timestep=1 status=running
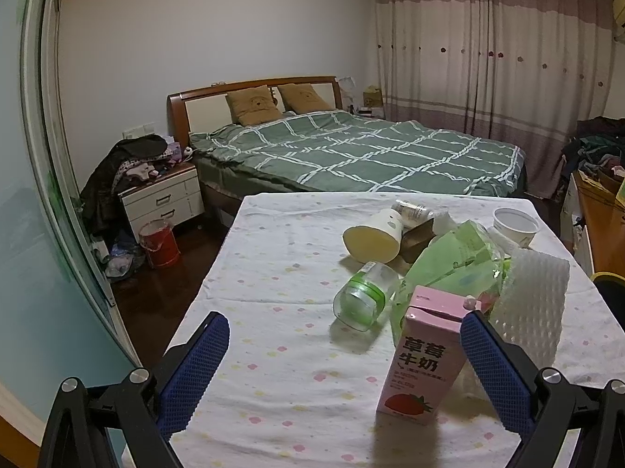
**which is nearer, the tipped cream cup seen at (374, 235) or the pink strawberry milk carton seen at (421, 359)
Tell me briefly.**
The pink strawberry milk carton is nearer the lens.

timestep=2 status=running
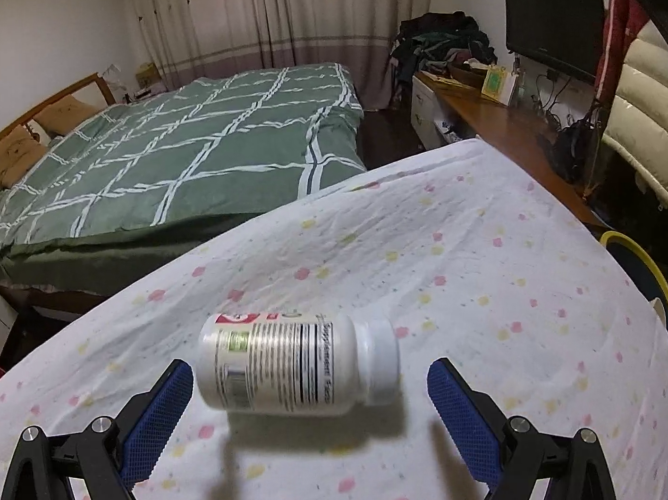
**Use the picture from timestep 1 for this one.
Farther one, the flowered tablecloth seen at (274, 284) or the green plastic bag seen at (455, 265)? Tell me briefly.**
I'd go with the flowered tablecloth.

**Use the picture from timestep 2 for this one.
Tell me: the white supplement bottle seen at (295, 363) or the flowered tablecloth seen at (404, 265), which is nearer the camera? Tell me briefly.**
Pretty sure it's the white supplement bottle.

